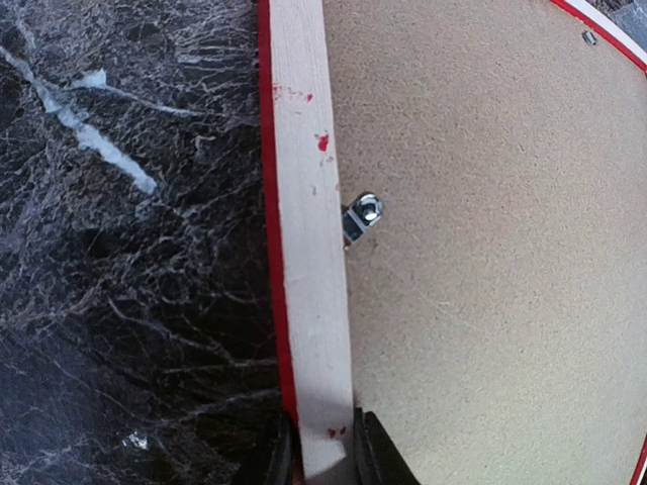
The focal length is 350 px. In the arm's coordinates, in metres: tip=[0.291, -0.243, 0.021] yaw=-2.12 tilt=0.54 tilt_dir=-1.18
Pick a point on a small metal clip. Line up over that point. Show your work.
Small metal clip: pixel (365, 212)
Spot straight below the gripper: (322, 427)
Error right in the picture ≈ 0.015 m
Error up in the picture ≈ 0.063 m
Picture right, in the arm's axes = (cos(yaw), sin(yaw)) = (cos(-2.12), sin(-2.12)) = (-0.522, -0.853)
Picture up, in the arm's axes = (-sin(yaw), cos(yaw)) = (0.853, -0.522)
Move = error right * picture right + error up * picture up = 0.015 * (-0.522, -0.853) + 0.063 * (0.853, -0.522) = (0.046, -0.046) m
New position = tip + move = (0.291, -0.243) + (0.046, -0.046) = (0.337, -0.289) m
Length of the move = sqrt(0.046^2 + (-0.046)^2) = 0.065 m
Already lined up (within 0.02 m)? 0.065 >= 0.02, so no
